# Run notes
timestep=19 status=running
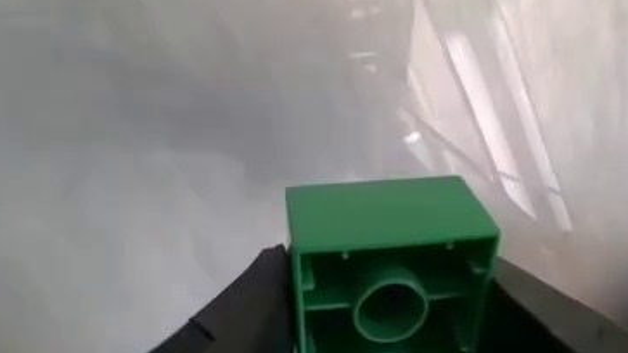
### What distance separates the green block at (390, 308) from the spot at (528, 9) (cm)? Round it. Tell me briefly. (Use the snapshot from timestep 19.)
About 8 centimeters.

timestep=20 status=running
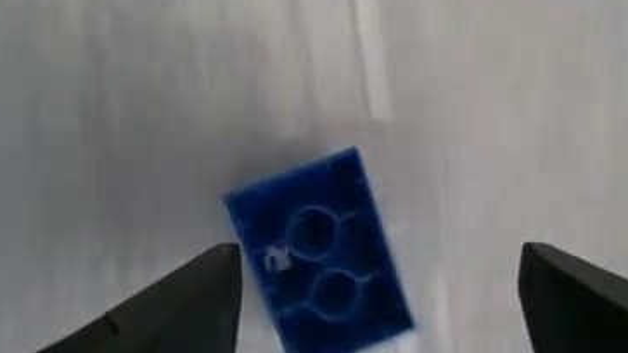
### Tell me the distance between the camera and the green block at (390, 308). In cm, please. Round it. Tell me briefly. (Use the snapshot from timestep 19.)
It's roughly 10 centimeters from the lens.

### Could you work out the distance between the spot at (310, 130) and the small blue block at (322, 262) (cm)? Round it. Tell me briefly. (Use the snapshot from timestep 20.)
Around 4 centimeters.

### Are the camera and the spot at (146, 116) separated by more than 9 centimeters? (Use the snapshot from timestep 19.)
yes

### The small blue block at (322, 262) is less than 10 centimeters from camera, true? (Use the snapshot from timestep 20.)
no

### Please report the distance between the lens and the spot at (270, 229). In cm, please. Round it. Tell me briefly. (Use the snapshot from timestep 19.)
Roughly 14 centimeters.

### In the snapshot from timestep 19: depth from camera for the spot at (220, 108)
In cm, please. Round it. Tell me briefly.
Depth: 13 centimeters.

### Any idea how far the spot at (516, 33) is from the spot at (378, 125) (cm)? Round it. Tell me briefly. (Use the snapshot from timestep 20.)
I'd say 5 centimeters.

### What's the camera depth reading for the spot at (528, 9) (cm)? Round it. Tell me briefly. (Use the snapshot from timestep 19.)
That's 13 centimeters.

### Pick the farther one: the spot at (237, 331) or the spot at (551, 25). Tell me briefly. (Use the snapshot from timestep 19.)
The spot at (551, 25) is further away.

